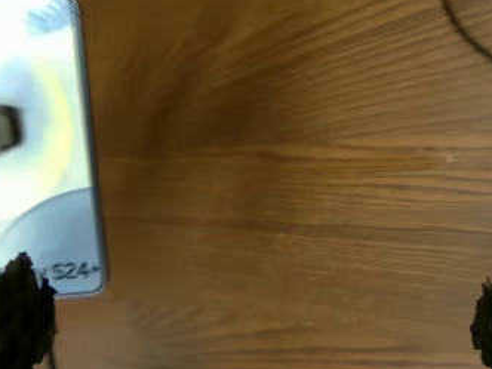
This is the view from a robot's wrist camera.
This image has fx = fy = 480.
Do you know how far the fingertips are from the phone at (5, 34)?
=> 21.1 centimetres.
